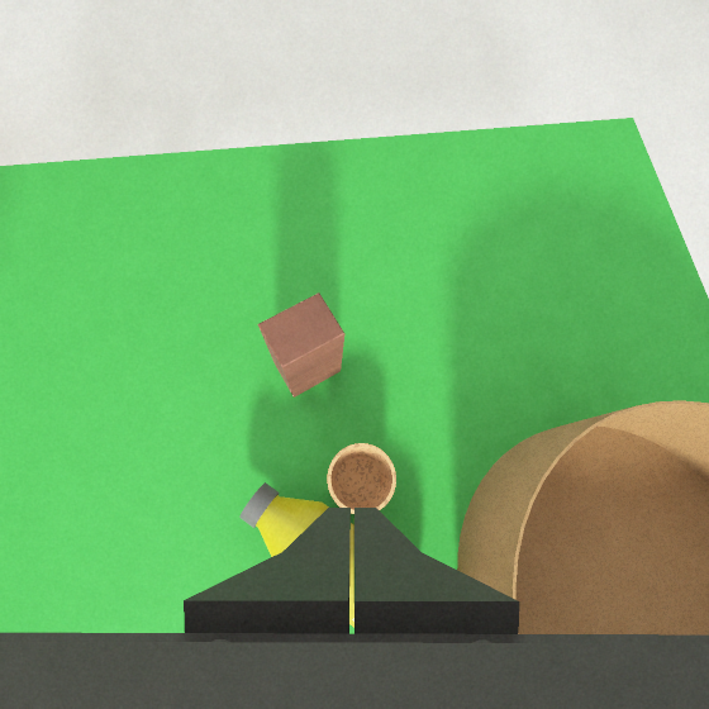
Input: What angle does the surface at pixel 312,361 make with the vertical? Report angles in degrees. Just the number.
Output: 0
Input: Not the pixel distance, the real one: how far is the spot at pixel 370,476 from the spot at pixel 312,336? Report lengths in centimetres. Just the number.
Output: 13.6
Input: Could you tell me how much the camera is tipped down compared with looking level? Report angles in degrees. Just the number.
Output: 73
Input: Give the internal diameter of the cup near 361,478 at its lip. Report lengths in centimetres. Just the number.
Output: 4.5
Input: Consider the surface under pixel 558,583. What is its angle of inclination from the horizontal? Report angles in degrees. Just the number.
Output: 0
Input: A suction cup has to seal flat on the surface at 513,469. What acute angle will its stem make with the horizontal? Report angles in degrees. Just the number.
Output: 0
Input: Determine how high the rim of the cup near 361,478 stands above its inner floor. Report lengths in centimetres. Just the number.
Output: 3.4
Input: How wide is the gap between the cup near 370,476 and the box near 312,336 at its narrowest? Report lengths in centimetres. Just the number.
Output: 6.1
